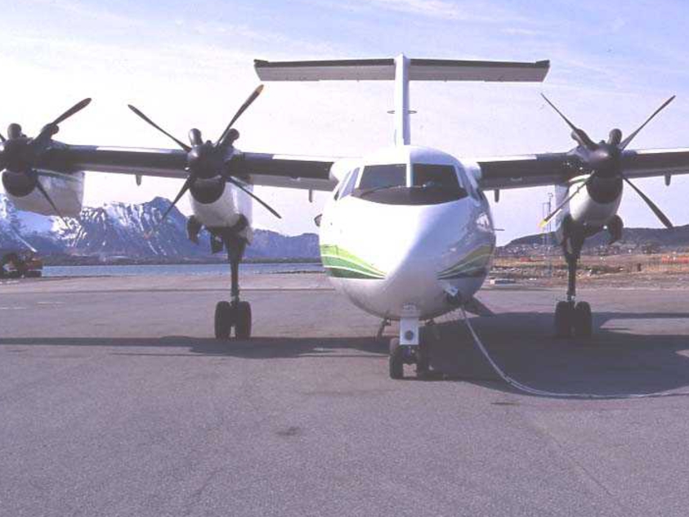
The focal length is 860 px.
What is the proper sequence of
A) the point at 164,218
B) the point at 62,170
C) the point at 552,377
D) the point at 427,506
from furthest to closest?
the point at 62,170 > the point at 164,218 > the point at 552,377 > the point at 427,506

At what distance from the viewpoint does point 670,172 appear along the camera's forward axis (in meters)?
18.5

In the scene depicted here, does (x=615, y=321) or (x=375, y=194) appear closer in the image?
(x=375, y=194)

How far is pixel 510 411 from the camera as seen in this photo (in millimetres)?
8959

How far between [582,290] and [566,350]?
76.7ft

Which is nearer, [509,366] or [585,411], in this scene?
[585,411]

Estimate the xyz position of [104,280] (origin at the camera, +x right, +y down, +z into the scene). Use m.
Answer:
(-16.34, 1.52, 60.08)

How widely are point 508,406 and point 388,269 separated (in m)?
2.33

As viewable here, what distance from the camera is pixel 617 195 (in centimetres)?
1696

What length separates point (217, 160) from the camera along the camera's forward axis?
667 inches

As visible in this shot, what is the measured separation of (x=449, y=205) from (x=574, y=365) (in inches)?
137

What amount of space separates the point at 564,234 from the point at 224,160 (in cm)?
740

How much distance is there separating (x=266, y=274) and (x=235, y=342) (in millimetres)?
63234

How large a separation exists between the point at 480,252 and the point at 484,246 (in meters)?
0.28

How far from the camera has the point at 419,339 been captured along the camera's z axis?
11.5 m

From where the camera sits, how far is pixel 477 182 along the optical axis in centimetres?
1454

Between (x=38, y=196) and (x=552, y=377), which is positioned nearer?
(x=552, y=377)

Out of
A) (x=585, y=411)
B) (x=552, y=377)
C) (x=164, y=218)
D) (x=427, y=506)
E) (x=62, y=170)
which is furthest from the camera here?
(x=62, y=170)

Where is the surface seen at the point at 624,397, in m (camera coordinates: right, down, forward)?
(3.19, 1.59, 9.67)

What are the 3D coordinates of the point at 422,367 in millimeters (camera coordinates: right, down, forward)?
(1017, 1428, 11280)

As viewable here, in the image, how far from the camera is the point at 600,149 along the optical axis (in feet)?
53.9

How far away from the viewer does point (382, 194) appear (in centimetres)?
1180

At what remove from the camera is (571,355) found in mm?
14261
